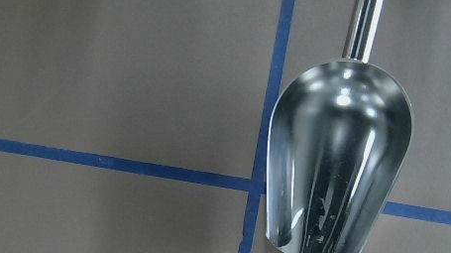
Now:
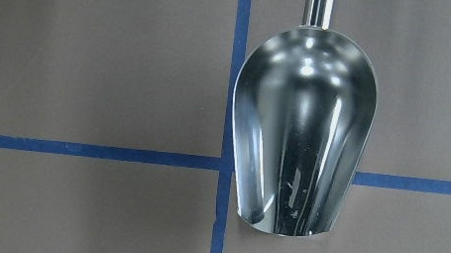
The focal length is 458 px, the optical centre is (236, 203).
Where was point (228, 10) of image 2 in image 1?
[266, 35]
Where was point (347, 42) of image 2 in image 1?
[385, 76]
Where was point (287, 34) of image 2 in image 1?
[327, 65]
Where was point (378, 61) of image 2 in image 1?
[412, 94]
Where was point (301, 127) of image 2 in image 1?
[334, 155]
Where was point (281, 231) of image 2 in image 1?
out of view
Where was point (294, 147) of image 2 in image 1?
[325, 174]
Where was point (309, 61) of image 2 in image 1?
[346, 91]
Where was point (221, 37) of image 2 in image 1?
[258, 60]
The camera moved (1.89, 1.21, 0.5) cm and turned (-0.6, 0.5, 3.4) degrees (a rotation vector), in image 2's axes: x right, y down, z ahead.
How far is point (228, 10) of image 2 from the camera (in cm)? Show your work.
In image 1: (266, 35)
Lens distortion: small
Corrected for the turn = (266, 35) rotated by (0.6, -0.5, -3.4) degrees = (252, 28)
Disparity in x = 252 − 228 = 24 px
Pixels from centre = 252 − 236 = 16 px
Depth = (focal length × move right − pixels from centre × move ahead) / disparity = (458 × 1.89 − 16 × 0.5) / 24 = (865.62 − 8) / 24 = 857.62 / 24 = 35.7 cm
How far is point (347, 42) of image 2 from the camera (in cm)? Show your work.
In image 1: (385, 76)
Lens distortion: small
Corrected for the turn = (385, 76) rotated by (0.6, -0.5, -3.4) degrees = (373, 63)
Disparity in x = 373 − 347 = 26 px
Pixels from centre = 373 − 236 = 137 px
Depth = (focal length × move right − pixels from centre × move ahead) / disparity = (458 × 1.89 − 137 × 0.5) / 26 = (865.62 − 68.5) / 26 = 797.12 / 26 = 30.7 cm
